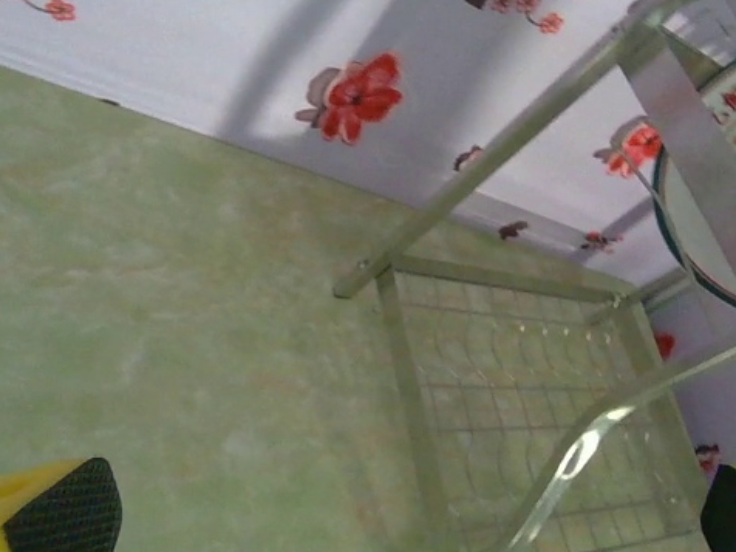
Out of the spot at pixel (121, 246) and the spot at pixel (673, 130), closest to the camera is the spot at pixel (673, 130).
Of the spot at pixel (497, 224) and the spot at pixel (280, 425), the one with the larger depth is the spot at pixel (497, 224).
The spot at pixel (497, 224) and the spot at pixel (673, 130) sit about 0.438 m from each other.
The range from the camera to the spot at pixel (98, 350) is 0.453 m.
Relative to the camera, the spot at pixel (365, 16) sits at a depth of 0.515 m.
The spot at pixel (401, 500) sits 0.520 m from the camera.
